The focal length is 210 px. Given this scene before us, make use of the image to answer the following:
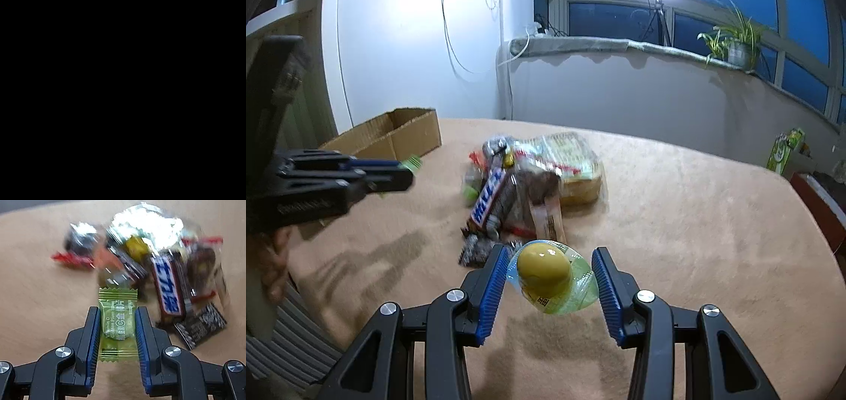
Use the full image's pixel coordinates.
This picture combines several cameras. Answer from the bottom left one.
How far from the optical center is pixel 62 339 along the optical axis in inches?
7.16

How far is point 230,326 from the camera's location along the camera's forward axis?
19.5cm

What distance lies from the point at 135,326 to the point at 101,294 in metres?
0.03

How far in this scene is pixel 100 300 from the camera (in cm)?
13.0

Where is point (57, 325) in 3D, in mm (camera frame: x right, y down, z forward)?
(-62, 26, 190)

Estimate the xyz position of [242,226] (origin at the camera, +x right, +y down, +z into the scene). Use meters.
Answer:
(0.230, -0.129, 0.324)

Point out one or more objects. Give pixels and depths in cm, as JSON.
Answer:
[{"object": "tan table", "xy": [41, 305], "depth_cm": 20.3}, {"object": "green candy packet", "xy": [117, 325], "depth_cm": 12.2}, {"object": "black wrapper", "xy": [201, 325], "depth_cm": 18.6}, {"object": "blue-lettered chocolate bar", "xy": [168, 288], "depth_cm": 18.6}]

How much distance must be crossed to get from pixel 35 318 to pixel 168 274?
0.448 feet

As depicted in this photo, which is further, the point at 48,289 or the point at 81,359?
the point at 48,289

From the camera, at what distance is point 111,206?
1.113ft

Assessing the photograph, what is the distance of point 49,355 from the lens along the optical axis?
3.28 inches

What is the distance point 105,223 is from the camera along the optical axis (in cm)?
30.3

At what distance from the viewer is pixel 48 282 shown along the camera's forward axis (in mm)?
224

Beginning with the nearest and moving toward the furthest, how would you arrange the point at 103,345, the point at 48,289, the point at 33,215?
1. the point at 103,345
2. the point at 48,289
3. the point at 33,215

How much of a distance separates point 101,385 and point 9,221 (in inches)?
12.14

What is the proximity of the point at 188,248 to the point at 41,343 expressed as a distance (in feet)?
0.55

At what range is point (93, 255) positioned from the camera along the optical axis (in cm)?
23.7

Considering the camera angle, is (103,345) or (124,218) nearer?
(103,345)
